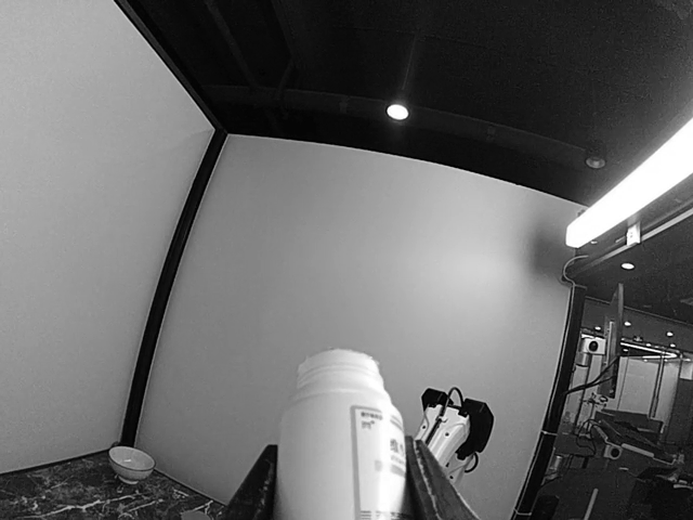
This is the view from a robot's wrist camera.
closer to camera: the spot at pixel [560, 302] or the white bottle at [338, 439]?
the white bottle at [338, 439]
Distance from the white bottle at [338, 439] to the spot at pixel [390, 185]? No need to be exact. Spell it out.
eighty-six centimetres
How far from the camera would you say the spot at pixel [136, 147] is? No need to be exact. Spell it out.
seventy-four centimetres
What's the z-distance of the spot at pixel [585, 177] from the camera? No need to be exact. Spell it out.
two hundred thirty-five centimetres
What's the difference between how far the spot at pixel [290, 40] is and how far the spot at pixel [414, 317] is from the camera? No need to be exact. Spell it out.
one hundred forty-two centimetres
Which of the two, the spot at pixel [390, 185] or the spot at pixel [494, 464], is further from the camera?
the spot at pixel [390, 185]
